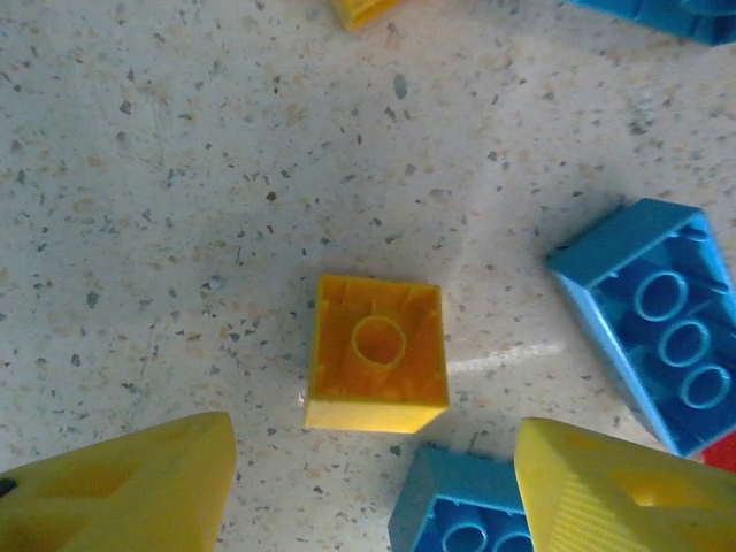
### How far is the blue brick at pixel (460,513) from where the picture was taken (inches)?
4.9

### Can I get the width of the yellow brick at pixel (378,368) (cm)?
3.1

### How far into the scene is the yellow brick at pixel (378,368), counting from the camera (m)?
0.105

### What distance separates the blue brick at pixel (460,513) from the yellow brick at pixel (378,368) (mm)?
54

